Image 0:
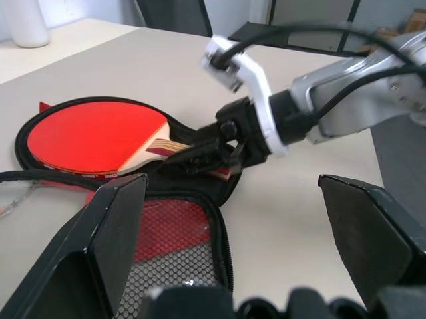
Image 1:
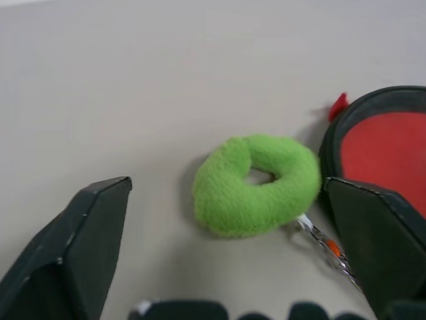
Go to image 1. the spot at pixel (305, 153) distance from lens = 16.0 cm
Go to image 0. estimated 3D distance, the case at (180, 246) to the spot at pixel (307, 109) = 15.2 cm
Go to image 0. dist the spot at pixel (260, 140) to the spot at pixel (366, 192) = 15.6 cm
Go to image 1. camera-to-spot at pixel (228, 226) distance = 13.7 cm
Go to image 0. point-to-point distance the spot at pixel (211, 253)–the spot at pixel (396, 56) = 19.6 cm
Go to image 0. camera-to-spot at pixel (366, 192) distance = 7.4 cm
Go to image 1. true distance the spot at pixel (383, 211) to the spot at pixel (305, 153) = 9.0 cm
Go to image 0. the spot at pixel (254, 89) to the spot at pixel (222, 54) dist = 3.7 cm
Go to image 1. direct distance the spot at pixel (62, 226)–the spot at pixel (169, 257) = 8.0 cm
